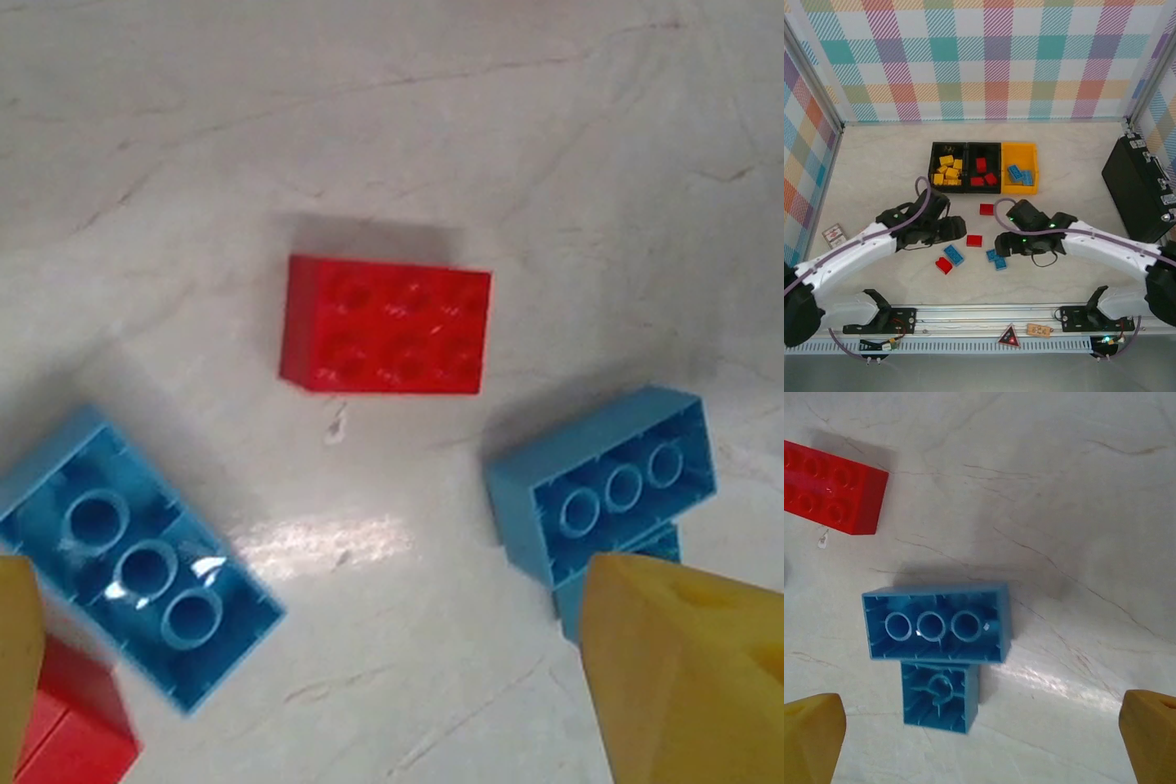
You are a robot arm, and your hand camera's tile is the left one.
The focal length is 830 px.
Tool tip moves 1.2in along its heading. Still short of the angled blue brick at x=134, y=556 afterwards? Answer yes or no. yes
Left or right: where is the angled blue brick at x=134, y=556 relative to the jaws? left
